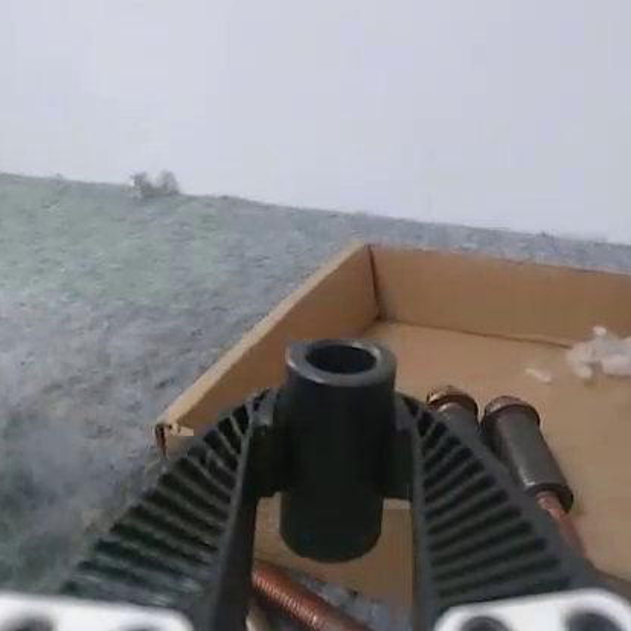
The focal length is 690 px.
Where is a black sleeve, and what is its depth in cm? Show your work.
Location: (331, 486)
Endpoints: (335, 561), (338, 339)
Size in pixels = sqrt((338 - 335)^2 + (561 - 339)^2) = 222 px
Physical size ≈ 3.7 cm
Distance = focal length * physical size / size in pixels = 690 * 3.7 / 222 = 11.5 cm
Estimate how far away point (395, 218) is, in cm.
44.6
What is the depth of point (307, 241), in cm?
41.7
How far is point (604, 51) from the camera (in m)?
0.361
